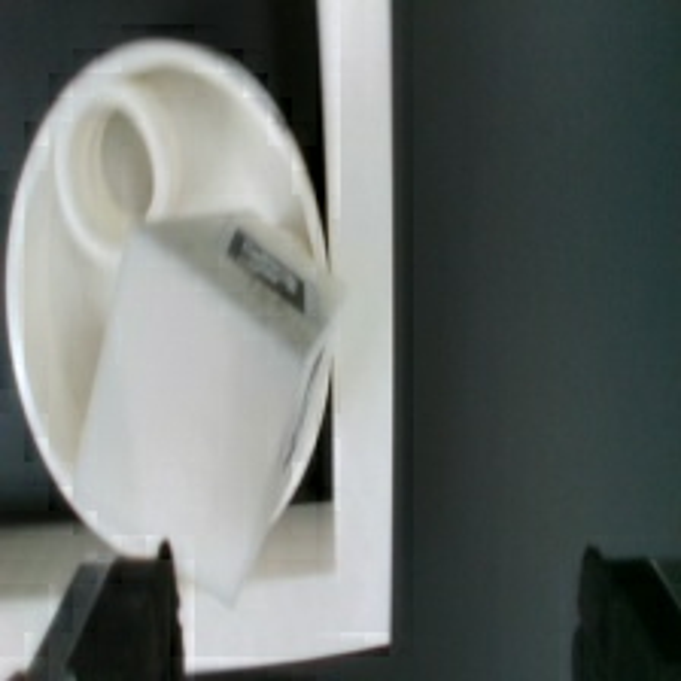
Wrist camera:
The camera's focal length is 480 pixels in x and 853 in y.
Q: What distance separates the white bar seen at <366, 305> from the camera? Answer in a sentence.
A: The distance between the lens and the white bar seen at <366, 305> is 15.6 cm.
Q: What distance separates the surface at <390, 135> from the camera? Answer in a sentence.
A: The distance between the lens and the surface at <390, 135> is 14.7 cm.
Q: What distance separates the white box seen at <199, 411> from the camera? Answer in a sentence.
A: The distance between the lens and the white box seen at <199, 411> is 9.4 cm.
